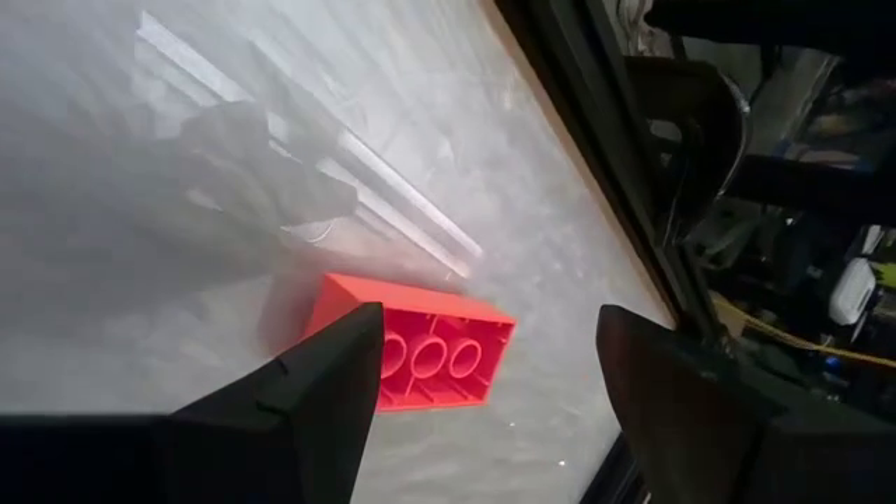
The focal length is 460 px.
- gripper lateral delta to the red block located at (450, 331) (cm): 1.0 to the left
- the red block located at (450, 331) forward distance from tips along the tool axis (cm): 3.3
